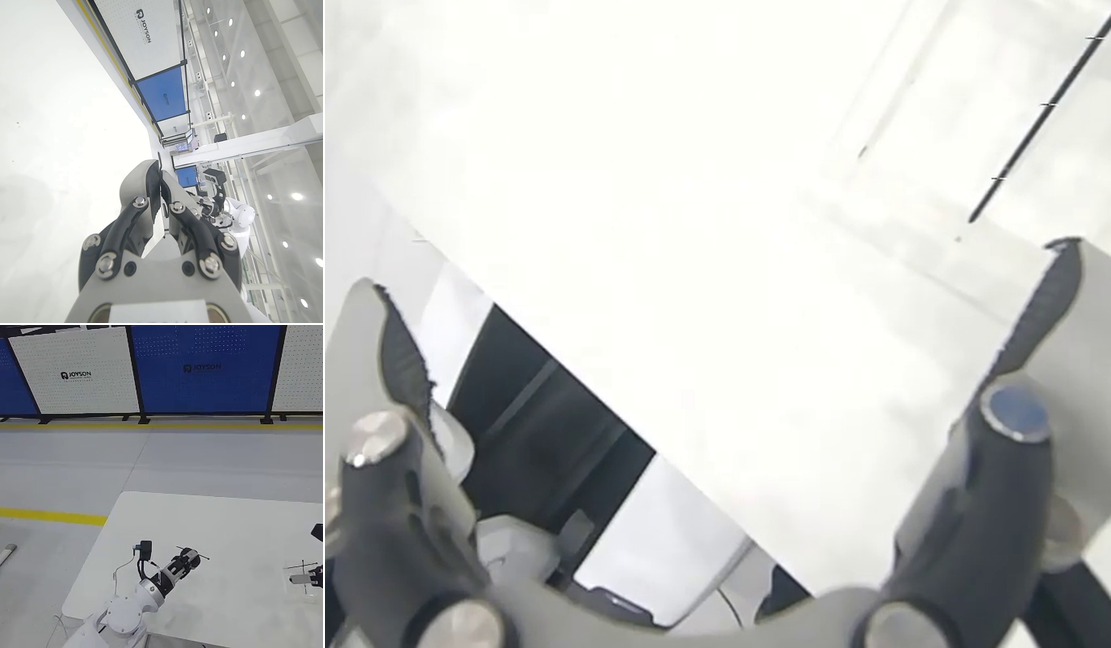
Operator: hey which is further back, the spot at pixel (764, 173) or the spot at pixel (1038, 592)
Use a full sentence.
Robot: For the spot at pixel (764, 173) versus the spot at pixel (1038, 592), the deeper object is the spot at pixel (764, 173).
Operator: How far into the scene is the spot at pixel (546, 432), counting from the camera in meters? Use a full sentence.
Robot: The spot at pixel (546, 432) sits 0.822 m from the camera.
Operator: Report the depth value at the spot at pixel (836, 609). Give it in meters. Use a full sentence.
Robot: Along the camera's viewing axis, the spot at pixel (836, 609) is 0.067 m out.
